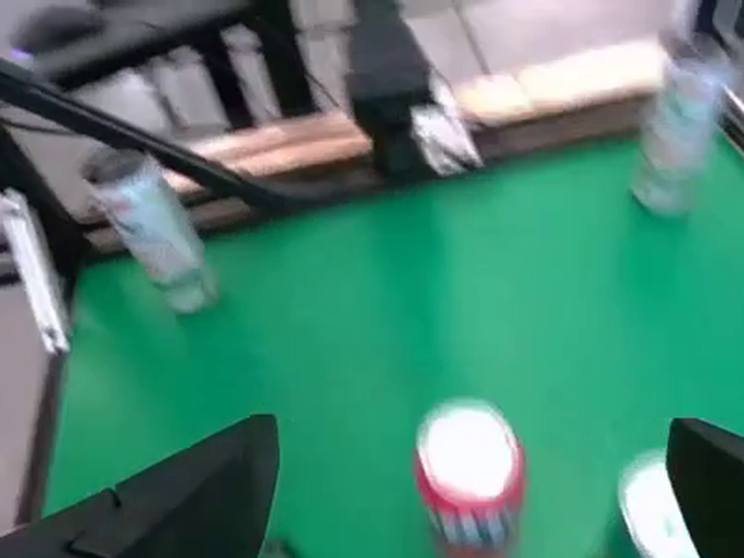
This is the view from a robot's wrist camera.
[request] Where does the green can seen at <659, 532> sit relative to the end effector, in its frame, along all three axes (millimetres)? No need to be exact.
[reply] 105 right; 132 down; 141 forward
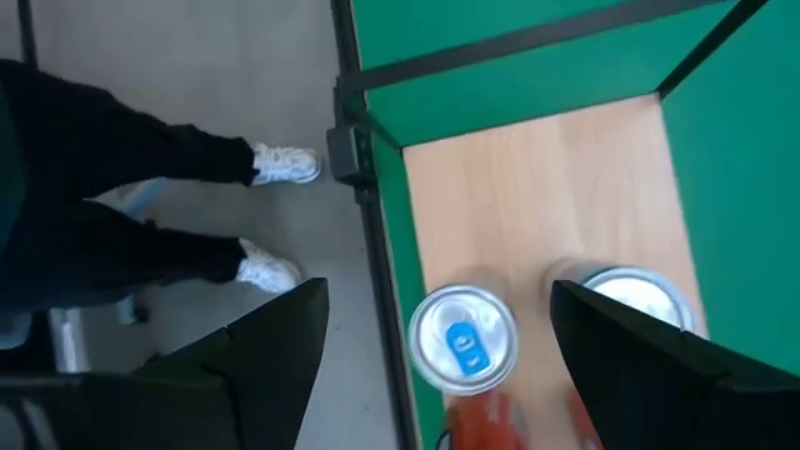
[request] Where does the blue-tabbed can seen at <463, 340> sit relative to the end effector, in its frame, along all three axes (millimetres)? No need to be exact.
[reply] 16 right; 55 down; 55 forward
